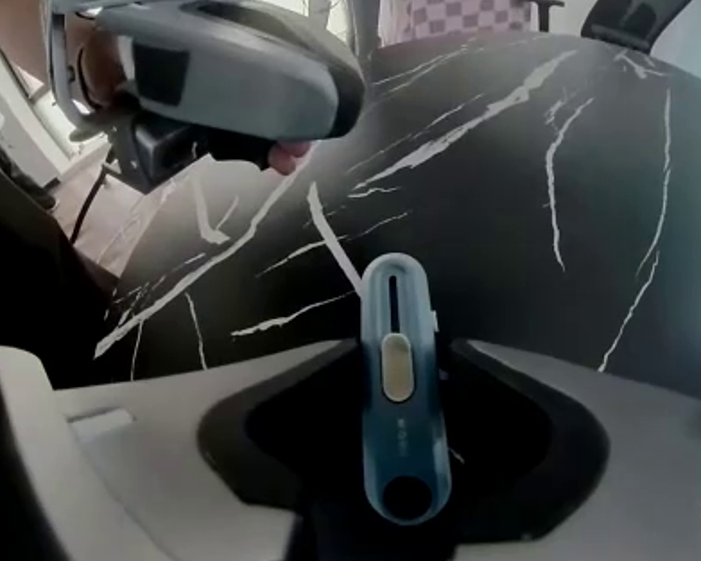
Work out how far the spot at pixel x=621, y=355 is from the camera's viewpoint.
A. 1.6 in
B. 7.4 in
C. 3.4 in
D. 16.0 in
C
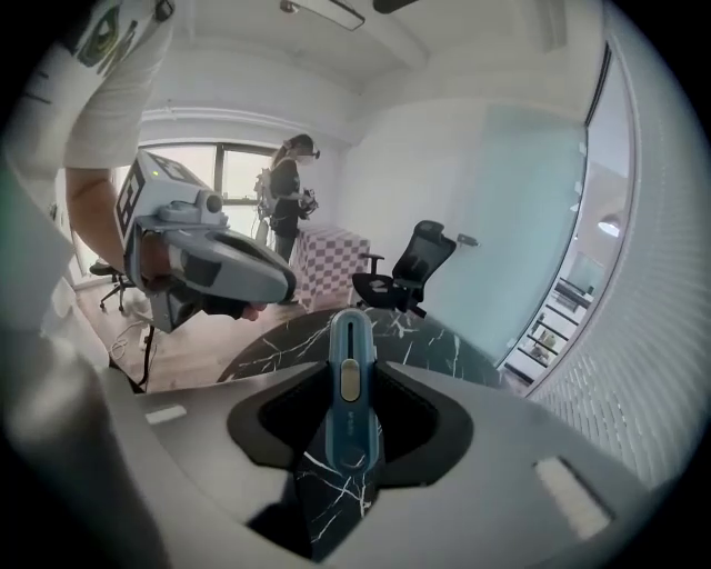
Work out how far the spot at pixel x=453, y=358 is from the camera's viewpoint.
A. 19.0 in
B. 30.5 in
A
